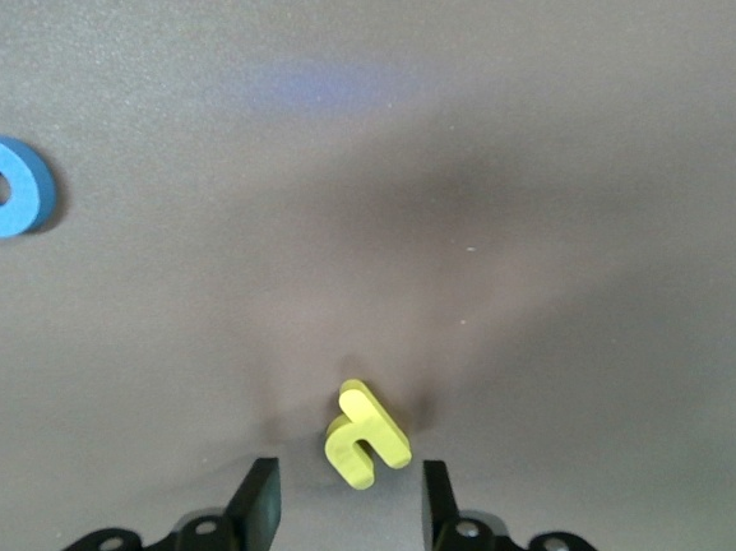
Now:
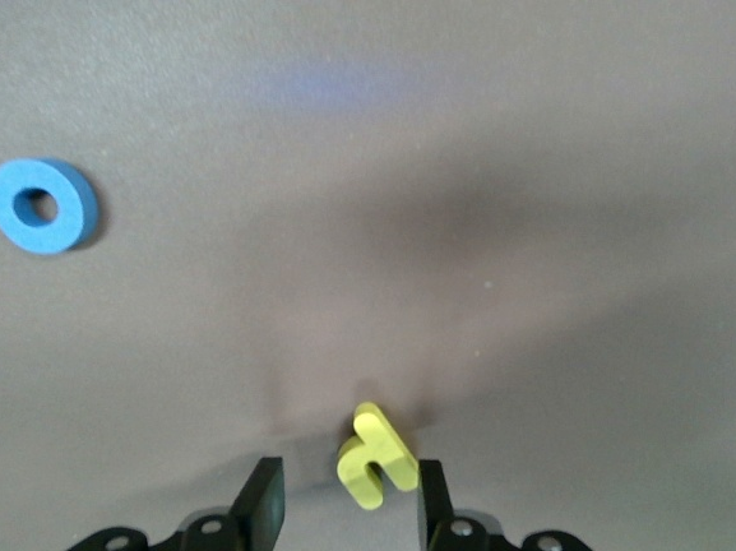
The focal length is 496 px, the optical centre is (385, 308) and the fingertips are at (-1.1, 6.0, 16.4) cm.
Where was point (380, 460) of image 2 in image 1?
[369, 438]
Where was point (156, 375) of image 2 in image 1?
[131, 362]
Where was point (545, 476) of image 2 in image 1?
[543, 457]
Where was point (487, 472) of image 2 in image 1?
[484, 453]
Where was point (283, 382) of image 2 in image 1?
[265, 362]
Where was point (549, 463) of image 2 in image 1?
[546, 444]
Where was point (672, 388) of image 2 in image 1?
[668, 364]
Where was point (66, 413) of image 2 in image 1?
[41, 408]
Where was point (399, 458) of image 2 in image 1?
[389, 435]
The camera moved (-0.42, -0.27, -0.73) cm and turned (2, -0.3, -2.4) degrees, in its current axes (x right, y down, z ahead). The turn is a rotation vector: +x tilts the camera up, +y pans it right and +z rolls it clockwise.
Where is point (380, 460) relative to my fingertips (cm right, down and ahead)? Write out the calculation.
Same point in image 1: (369, 438)
Lens distortion: small
Without the rotation = (369, 438) rotated by (-2, 0.3, 2.4) degrees = (366, 456)
Disparity in x = 366 - 380 = -14 px
Pixels from centre = 366 - 385 = -19 px
Depth = (focal length * move right - pixels from centre * move ahead) / disparity = (496 * (-0.42) - (-19) * (-0.73)) / (-14) = (-208.32 - 13.87) / (-14) = -222.19 / (-14) = 15.9 cm
Right of the camera = (x - centre x) * depth / focal length = (380 - 385) * 15.9 / 496 = -0.2 cm
Down from the camera = (y - centre y) * depth / focal length = (460 - 308) * 15.9 / 496 = 4.9 cm
Offset = (right, down, depth) - fingertips = (-0.2, 4.9, 15.9) - (-1.1, 6.0, 16.4) = (0.9, -1.1, -0.5) cm
Would closing now pinch that exact spot? maybe
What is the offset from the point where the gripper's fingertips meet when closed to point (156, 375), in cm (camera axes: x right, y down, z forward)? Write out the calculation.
Same point in image 1: (131, 362)
Lens distortion: small
Without the rotation = (131, 362) rotated by (-2, 0.3, 2.4) degrees = (131, 369)
Disparity in x = 131 - 156 = -25 px
Pixels from centre = 131 - 385 = -254 px
Depth = (focal length * move right - pixels from centre * move ahead) / disparity = (496 * (-0.42) - (-254) * (-0.73)) / (-25) = (-208.32 - 185.42) / (-25) = -393.74 / (-25) = 15.7 cm
Right of the camera = (x - centre x) * depth / focal length = (156 - 385) * 15.7 / 496 = -7.2 cm
Down from the camera = (y - centre y) * depth / focal length = (375 - 308) * 15.7 / 496 = 2.1 cm
Offset = (right, down, depth) - fingertips = (-7.2, 2.1, 15.7) - (-1.1, 6.0, 16.4) = (-6.1, -3.9, -0.7) cm
Would closing now pinch that exact spot? no
